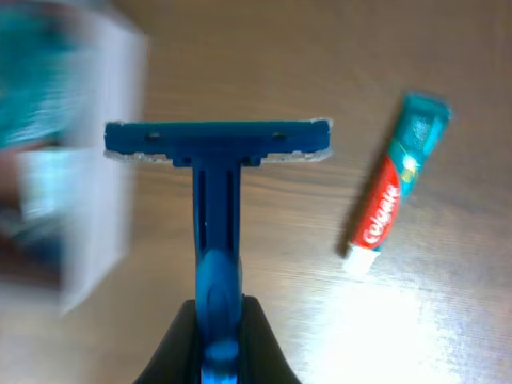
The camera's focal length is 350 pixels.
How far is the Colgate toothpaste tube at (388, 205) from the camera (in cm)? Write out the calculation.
Actual size: about 14.3 cm
Opposite edges: (362, 273), (431, 98)
Size in the image = sqrt((431 - 362)^2 + (273 - 98)^2) = 188 px
Depth = focal length * actual size / size in the image = 350 * 14.3 / 188 = 26.6 cm
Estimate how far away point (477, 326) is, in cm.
29.6
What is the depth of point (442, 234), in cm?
28.2
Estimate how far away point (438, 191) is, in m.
0.275
